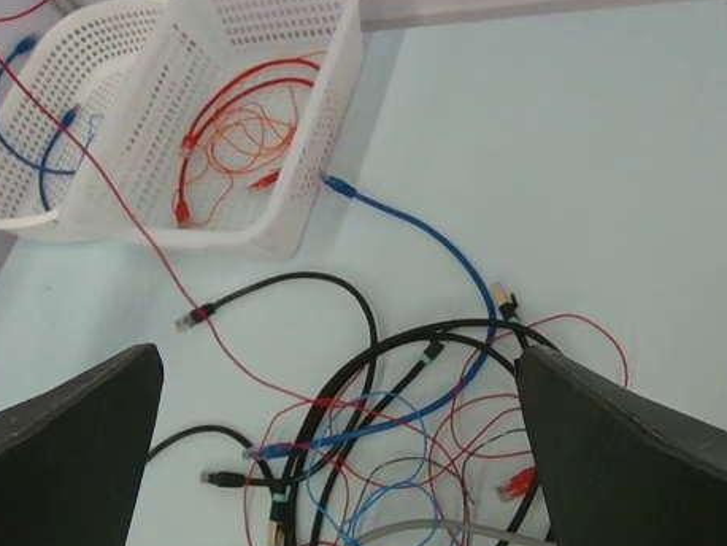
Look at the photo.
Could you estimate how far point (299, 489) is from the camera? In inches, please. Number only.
19.5
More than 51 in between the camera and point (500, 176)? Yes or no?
No
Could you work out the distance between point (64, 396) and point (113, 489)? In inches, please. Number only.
0.9
